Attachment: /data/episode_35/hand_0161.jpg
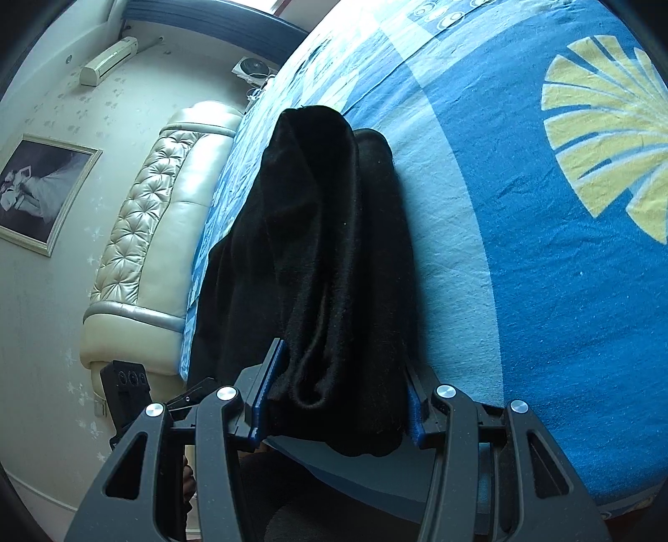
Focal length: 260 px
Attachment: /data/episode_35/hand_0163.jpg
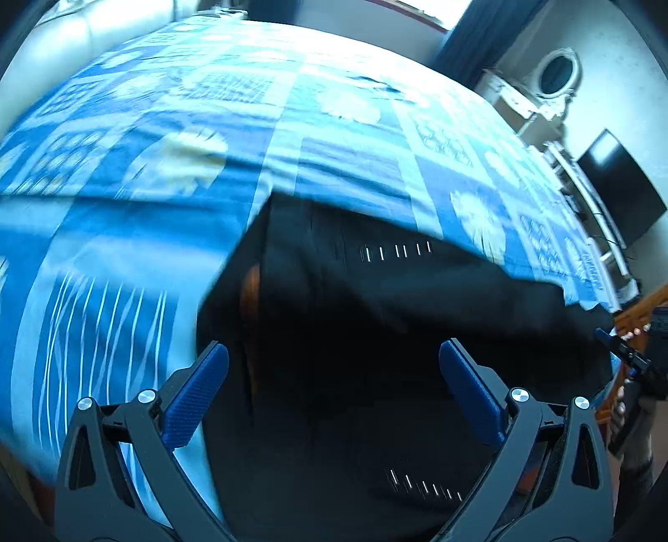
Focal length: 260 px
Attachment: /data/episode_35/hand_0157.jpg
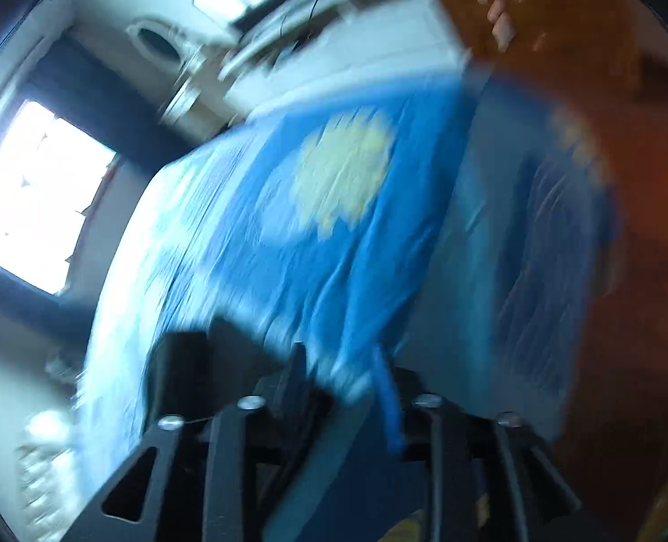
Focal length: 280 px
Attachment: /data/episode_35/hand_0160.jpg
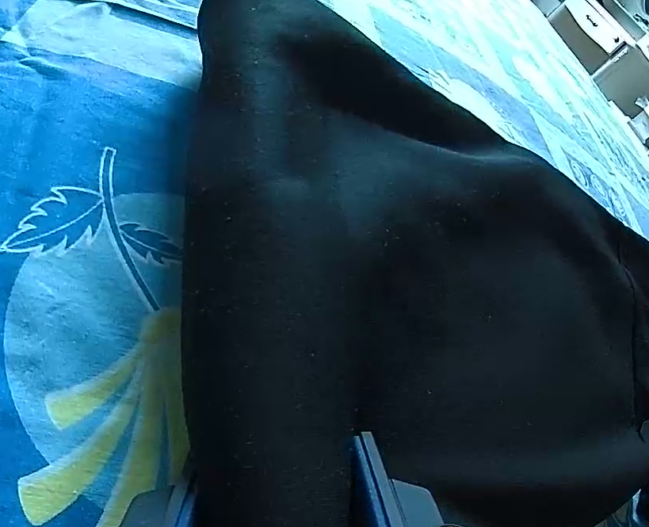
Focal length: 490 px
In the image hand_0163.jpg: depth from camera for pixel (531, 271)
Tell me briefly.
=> Looking through the camera, pixel (531, 271) is about 0.350m away.
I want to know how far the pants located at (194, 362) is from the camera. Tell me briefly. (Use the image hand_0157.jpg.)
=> The pants located at (194, 362) sit 0.211m from the camera.
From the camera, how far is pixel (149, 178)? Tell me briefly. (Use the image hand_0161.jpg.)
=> Measured from the camera, pixel (149, 178) is 1.128m away.
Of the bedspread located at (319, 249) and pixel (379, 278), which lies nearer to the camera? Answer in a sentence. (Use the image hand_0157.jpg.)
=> Looking at the bedspread located at (319, 249) and pixel (379, 278), what sits nearer the lens is pixel (379, 278).
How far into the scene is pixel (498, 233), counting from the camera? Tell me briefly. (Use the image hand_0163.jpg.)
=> The range from the camera to pixel (498, 233) is 0.359m.
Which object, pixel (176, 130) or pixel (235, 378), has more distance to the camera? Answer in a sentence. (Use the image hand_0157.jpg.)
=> Looking at pixel (176, 130) and pixel (235, 378), the one further back is pixel (176, 130).
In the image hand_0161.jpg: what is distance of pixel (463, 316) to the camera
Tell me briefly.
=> The distance from the camera to pixel (463, 316) is 0.096m.
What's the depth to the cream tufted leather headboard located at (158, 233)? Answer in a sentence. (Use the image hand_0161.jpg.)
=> Relative to the camera, the cream tufted leather headboard located at (158, 233) sits at a depth of 1.054m.
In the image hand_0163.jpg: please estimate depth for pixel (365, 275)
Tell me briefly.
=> The distance between the lens and pixel (365, 275) is 0.211m.
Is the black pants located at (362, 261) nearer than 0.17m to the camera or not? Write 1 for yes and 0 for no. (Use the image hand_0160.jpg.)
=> 1
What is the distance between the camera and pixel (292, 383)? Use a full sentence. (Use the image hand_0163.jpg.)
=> The distance between the camera and pixel (292, 383) comes out to 0.159m.
